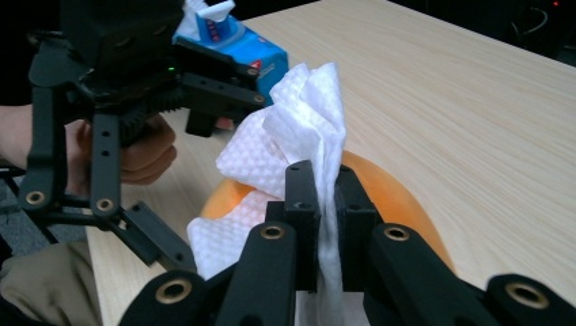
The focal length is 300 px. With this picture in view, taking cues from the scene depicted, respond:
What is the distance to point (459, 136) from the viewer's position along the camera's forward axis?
30.9cm

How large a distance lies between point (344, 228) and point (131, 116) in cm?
13.0

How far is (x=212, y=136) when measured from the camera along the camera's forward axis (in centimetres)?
32.3

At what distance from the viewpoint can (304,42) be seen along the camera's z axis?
1.569ft

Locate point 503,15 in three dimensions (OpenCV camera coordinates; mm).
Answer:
(1003, -687, 1364)

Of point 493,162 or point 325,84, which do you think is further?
point 493,162

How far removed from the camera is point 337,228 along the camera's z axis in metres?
0.082

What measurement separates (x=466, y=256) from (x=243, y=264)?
21.8 centimetres

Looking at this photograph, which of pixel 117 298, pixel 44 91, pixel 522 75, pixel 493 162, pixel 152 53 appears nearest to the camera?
pixel 44 91

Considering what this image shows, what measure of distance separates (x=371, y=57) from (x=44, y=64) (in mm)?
396

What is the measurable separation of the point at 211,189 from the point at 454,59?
15.30 inches

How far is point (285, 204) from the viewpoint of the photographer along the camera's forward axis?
0.077m

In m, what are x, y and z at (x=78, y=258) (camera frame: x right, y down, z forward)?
(-0.229, 0.105, 0.320)

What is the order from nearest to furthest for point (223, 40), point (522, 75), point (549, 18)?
point (223, 40) < point (522, 75) < point (549, 18)

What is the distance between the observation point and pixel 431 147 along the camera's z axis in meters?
0.299

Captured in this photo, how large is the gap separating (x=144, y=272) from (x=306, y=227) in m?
0.192

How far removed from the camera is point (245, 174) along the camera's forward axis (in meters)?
0.121

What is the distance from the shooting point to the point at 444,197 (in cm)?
25.5

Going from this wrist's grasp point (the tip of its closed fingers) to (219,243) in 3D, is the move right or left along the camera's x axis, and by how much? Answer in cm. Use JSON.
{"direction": "left", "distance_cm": 3.4}

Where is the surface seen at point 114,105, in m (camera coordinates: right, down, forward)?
(-0.088, -0.030, 0.150)

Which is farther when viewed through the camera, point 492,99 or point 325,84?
point 492,99

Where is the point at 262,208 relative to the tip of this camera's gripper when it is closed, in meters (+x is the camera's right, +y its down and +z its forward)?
(-0.019, 0.012, 0.010)

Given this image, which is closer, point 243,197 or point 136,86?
point 243,197

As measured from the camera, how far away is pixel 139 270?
21.8 cm

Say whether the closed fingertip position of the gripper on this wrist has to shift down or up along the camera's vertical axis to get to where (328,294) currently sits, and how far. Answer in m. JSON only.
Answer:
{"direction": "down", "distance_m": 0.028}

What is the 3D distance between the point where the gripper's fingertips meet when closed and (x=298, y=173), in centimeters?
2.0

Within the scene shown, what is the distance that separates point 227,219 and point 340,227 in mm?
57
